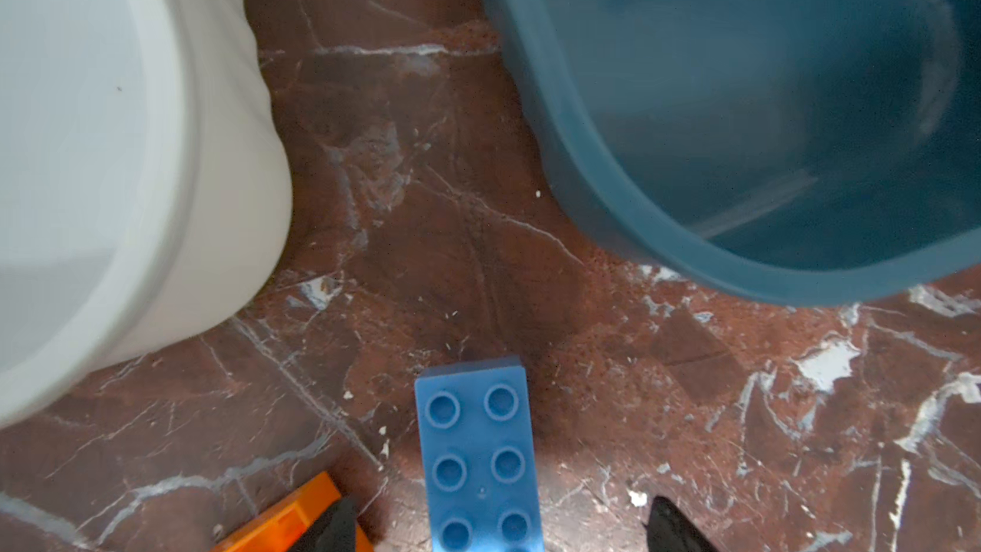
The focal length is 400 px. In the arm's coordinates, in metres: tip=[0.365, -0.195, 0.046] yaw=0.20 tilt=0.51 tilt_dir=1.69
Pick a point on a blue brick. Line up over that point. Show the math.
Blue brick: pixel (475, 434)
Where the gripper would land: (494, 491)
Offset right in the image ≈ -0.005 m
Offset up in the image ≈ 0.015 m
Image right, in the arm's axes = (cos(yaw), sin(yaw)) = (cos(0.20), sin(0.20)) = (0.980, 0.199)
Image up, in the arm's axes = (-sin(yaw), cos(yaw)) = (-0.199, 0.980)
Move = offset right × image right + offset up × image up = -0.005 × (0.980, 0.199) + 0.015 × (-0.199, 0.980) = (-0.008, 0.014) m
Goal = tip + move = (0.365, -0.195) + (-0.008, 0.014) = (0.357, -0.181) m
Distance to move = √((-0.008)² + 0.014²) = 0.016 m
Lined up before moving (within 0.02 m)? 0.016 < 0.02, so yes
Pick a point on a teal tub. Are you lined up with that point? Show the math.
Teal tub: pixel (610, 214)
Where the gripper would land: (494, 491)
Offset right in the image ≈ 0.018 m
Offset up in the image ≈ 0.063 m
Image right, in the arm's axes = (cos(yaw), sin(yaw)) = (cos(0.20), sin(0.20)) = (0.980, 0.199)
Image up, in the arm's axes = (-sin(yaw), cos(yaw)) = (-0.199, 0.980)
Move = offset right × image right + offset up × image up = 0.018 × (0.980, 0.199) + 0.063 × (-0.199, 0.980) = (0.005, 0.065) m
Goal = tip + move = (0.365, -0.195) + (0.005, 0.065) = (0.370, -0.130) m
Distance to move = √(0.005² + 0.065²) = 0.065 m
Lined up (within 0.02 m)? 0.065 ≥ 0.02, so no
